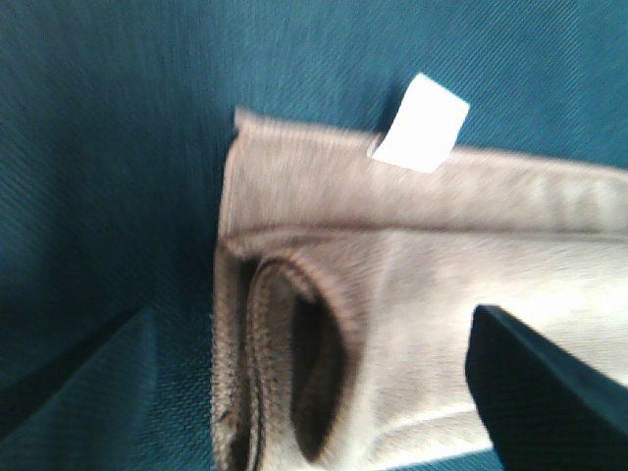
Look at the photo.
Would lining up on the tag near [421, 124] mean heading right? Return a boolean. true
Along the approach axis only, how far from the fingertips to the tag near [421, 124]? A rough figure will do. 0.09 meters
